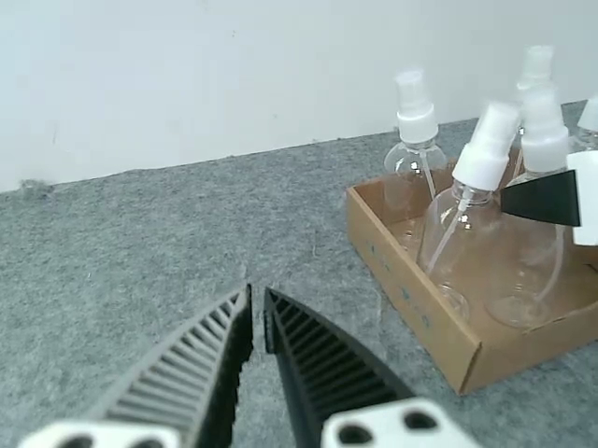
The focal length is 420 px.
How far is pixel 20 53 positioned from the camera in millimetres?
401

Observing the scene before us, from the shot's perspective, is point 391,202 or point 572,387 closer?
point 572,387

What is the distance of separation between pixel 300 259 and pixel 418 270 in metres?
0.12

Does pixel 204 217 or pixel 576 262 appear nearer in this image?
pixel 576 262

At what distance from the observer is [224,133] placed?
1.574 feet

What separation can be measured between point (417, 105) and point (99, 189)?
0.35 metres

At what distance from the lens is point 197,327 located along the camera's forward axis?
10.4cm

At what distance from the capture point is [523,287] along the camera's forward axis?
0.30 metres

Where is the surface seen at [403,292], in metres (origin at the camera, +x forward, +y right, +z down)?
(0.282, 0.071, 0.044)

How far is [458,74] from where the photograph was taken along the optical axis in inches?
18.76

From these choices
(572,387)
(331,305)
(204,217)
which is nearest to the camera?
(572,387)

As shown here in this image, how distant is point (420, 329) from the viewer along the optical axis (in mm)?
271

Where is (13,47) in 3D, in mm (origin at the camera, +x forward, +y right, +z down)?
(396, -267, -170)

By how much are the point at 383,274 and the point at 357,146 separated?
0.22 metres

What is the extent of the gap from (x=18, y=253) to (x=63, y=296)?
0.09 metres

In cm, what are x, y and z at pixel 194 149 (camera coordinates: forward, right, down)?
(48.5, -11.8, -8.9)

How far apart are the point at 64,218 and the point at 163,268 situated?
145 millimetres

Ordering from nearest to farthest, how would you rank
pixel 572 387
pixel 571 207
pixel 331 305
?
1. pixel 571 207
2. pixel 572 387
3. pixel 331 305

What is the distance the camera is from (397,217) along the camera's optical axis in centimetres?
36.2

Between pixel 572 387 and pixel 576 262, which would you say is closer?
pixel 572 387

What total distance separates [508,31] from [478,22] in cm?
3.8

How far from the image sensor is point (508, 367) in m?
0.24

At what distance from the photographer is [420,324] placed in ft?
0.88
